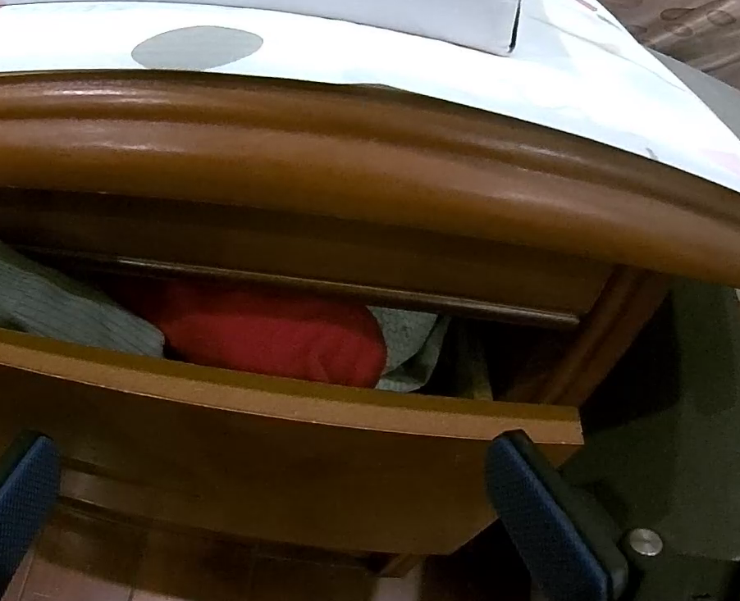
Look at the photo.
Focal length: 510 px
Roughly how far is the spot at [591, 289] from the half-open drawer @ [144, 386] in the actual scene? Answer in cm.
15.7
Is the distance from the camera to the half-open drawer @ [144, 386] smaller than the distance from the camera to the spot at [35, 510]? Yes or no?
no
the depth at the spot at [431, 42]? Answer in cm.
12.7
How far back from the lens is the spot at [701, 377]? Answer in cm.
25.6
